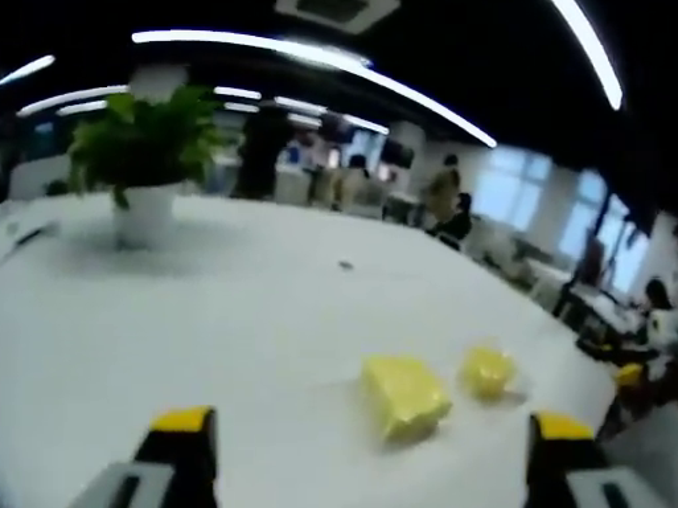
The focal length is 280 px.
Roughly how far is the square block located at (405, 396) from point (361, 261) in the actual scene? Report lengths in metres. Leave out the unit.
0.477

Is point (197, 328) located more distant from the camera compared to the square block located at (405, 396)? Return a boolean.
true

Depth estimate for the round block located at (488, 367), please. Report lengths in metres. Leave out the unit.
0.315

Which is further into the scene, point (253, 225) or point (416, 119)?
point (416, 119)

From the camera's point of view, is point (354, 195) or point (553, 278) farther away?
point (354, 195)

